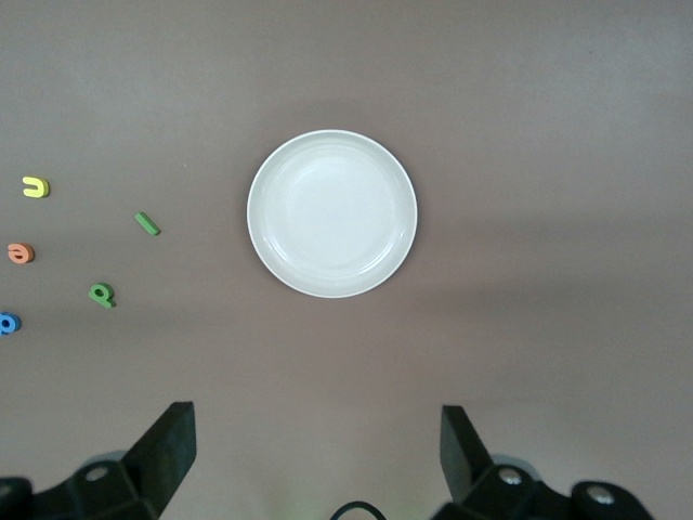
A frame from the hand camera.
Question: How far ahead along the tool axis is the plate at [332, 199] from the TCP? Tell me briefly.
Answer: 35.5 centimeters in the pointing direction.

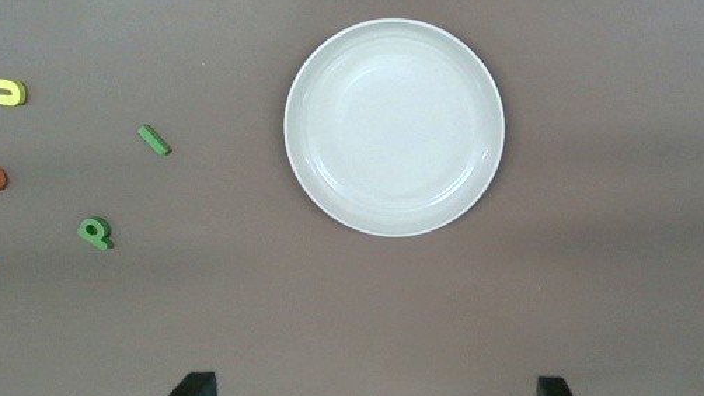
Question: How far ahead along the tool axis is the plate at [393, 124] from the TCP? Tell me briefly.
Answer: 35.7 centimeters in the pointing direction.

